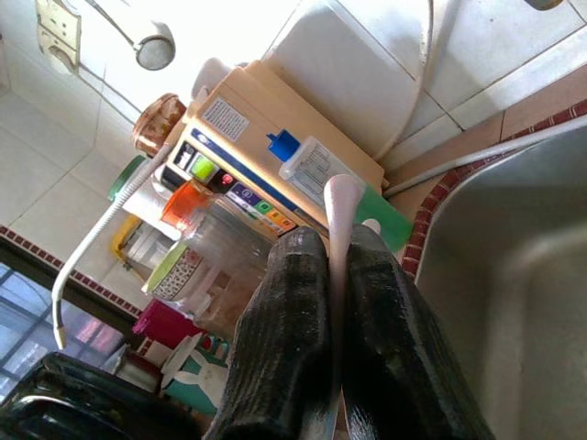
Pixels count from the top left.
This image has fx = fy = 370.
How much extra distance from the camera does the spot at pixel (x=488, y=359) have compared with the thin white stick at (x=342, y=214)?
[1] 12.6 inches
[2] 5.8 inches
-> 1
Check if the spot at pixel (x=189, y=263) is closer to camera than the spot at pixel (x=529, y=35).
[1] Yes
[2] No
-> 2
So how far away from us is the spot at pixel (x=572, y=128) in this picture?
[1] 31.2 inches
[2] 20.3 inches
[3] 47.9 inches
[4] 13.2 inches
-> 4
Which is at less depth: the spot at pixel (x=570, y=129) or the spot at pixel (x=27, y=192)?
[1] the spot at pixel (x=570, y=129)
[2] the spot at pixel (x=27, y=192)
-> 1
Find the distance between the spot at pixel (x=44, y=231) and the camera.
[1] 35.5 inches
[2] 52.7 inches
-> 1
